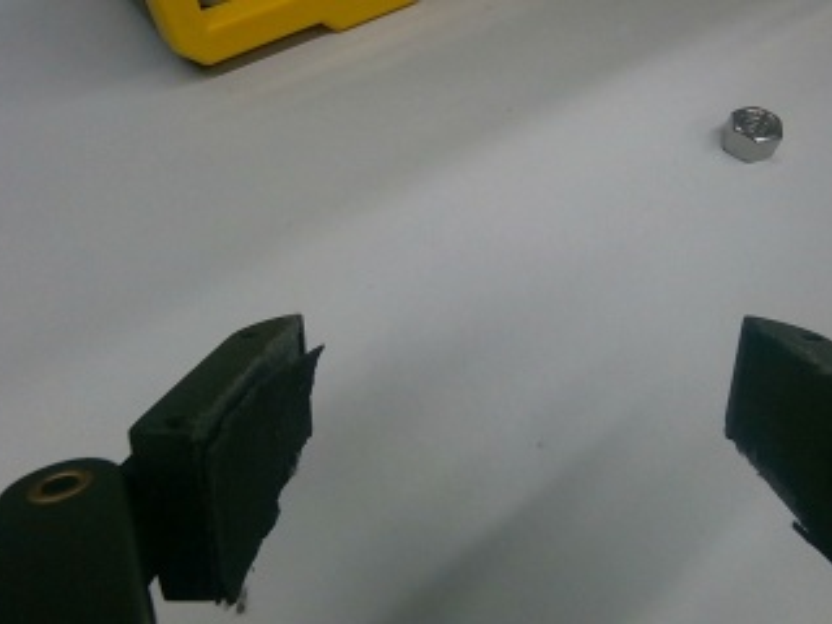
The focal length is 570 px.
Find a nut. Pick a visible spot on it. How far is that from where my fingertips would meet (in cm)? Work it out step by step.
Where the fingertips would meet: at (518, 349), depth ≈ 11.4 cm
Nut: at (752, 131), depth ≈ 23.7 cm
Forward = object depth − fingertip depth = 23.7 − 11.4 = 12.3 cm
Right of the fingertips ≈ 10.9 cm
Down from the fingertips ≈ -8.4 cm
Total distance = √(forward² + right² + down²) = √(12.3² + 10.9² + (-8.4)²) = 18.5 cm
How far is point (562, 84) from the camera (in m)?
0.27
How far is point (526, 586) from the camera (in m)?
0.15
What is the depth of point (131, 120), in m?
0.25
